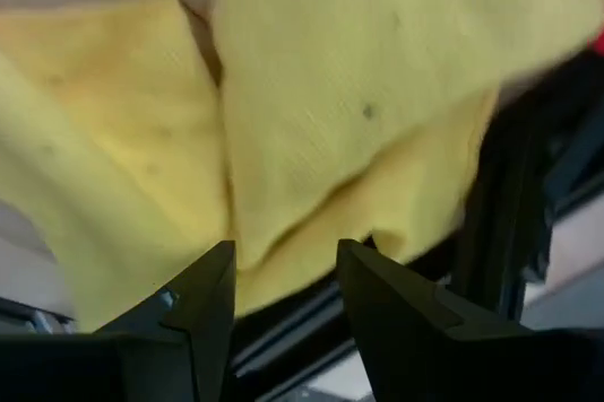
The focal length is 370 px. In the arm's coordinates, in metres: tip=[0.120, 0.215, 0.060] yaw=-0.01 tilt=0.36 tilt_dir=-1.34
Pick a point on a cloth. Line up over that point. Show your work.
Cloth: at (66, 106)
Where the gripper would land: (288, 213)
Gap right in the image: about -0.069 m
Gap up in the image: about 0.030 m
Image right, in the arm's axes = (cos(yaw), sin(yaw)) = (cos(-0.01), sin(-0.01)) = (1.000, -0.010)
Image up, in the arm's axes = (-sin(yaw), cos(yaw)) = (0.010, 1.000)
Move = gap right * image right + gap up * image up = -0.069 * (1.000, -0.010) + 0.030 * (0.010, 1.000) = (-0.069, 0.031) m
Target = tip + move = (0.120, 0.215) + (-0.069, 0.031) = (0.051, 0.246) m
Length of the move = sqrt((-0.069)^2 + 0.031^2) = 0.076 m
Already lined up (within 0.02 m)? 0.076 >= 0.02, so no
